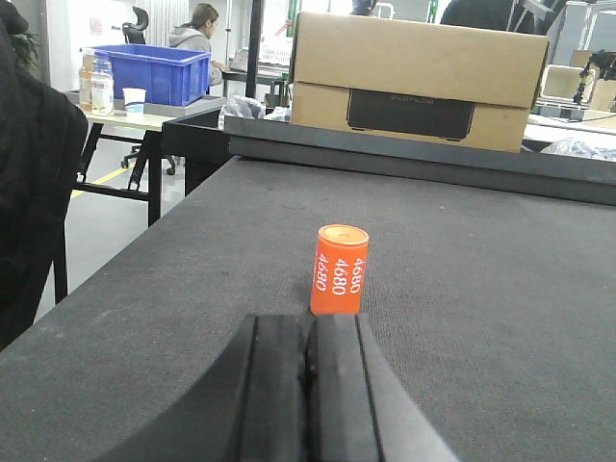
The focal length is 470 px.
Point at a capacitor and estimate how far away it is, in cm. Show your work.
Pixel: (338, 270)
Endpoints: (314, 267), (364, 273)
Size in pixels = √((364 − 314)² + (273 − 267)²) = 50 px
Physical size ≈ 4.4 cm
Depth = focal length × physical size ÷ size in pixels = 470 × 4.4 ÷ 50 = 41.4 cm
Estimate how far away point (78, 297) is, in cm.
44.6
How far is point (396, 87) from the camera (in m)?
0.916
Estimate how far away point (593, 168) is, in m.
0.893
